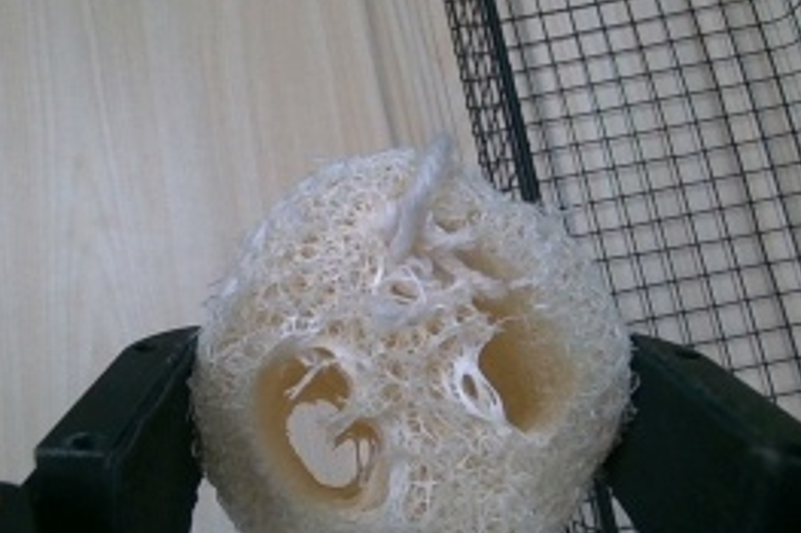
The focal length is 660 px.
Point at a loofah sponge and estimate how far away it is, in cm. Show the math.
Position in the image: (409, 376)
Opposite edges: (239, 263), (574, 505)
Size in the image = √((574 − 239)² + (505 − 263)²) = 413 px
True size ≈ 5.1 cm
Distance from the camera = focal length × true size / size in the image = 660 × 5.1 / 413 = 8.2 cm
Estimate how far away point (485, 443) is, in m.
0.078
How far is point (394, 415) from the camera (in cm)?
7.7
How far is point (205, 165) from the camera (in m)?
0.294
